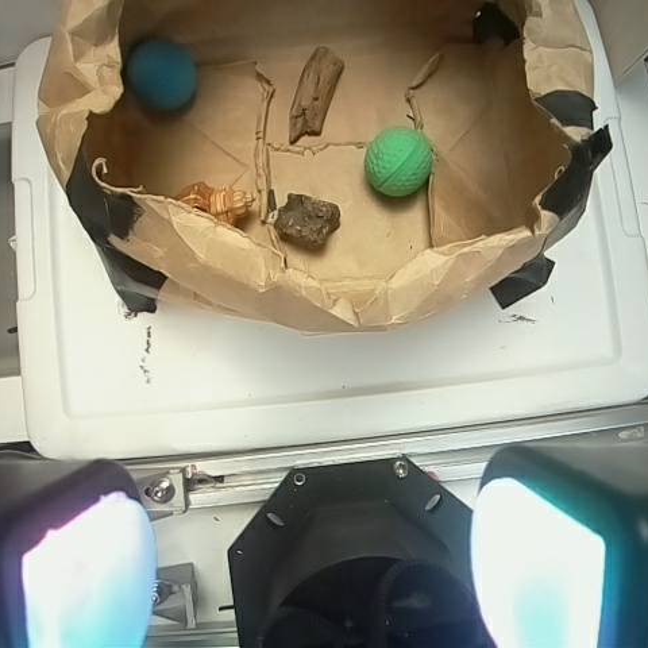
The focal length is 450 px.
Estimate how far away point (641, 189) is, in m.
0.279
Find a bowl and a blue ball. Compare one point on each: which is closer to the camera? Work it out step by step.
Bowl: at (334, 304), depth ≈ 15.1 cm
Blue ball: at (161, 74), depth ≈ 26.0 cm
Comparison: 15.1 < 26.0
Closer to the camera: bowl
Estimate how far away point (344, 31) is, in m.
0.287
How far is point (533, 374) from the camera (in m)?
0.273
